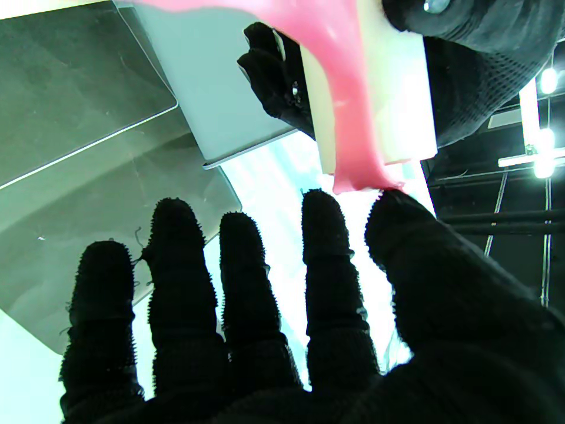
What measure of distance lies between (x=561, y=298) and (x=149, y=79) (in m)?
3.069

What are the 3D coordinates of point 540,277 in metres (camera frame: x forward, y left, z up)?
(2.544, -2.077, -0.523)

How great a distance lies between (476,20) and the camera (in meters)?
0.103

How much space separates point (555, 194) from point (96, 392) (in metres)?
3.617

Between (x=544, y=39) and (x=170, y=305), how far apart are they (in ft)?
0.553

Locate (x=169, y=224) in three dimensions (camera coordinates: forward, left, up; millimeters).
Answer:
(107, 37, -4)

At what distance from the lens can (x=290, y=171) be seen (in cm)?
67.7

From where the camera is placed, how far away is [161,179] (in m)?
0.505

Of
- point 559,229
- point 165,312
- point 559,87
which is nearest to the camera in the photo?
point 165,312

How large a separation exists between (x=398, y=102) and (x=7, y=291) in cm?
45.7

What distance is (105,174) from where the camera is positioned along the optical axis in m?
0.454

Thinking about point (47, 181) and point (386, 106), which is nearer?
point (386, 106)

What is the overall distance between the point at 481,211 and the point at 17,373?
3.476 m

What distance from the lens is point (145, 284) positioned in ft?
1.516

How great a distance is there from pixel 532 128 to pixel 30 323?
138.9 cm

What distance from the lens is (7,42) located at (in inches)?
15.76

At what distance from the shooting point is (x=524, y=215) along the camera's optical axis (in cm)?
278.8

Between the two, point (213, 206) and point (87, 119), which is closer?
point (87, 119)

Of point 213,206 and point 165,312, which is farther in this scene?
point 213,206

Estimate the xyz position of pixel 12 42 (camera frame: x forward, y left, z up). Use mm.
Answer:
(403, 340, 213)

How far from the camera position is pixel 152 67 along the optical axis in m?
0.525

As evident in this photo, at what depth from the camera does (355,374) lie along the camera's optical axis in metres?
0.088

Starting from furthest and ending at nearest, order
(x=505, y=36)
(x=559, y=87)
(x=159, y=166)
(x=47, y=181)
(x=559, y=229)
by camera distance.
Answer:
(x=559, y=87)
(x=559, y=229)
(x=159, y=166)
(x=47, y=181)
(x=505, y=36)
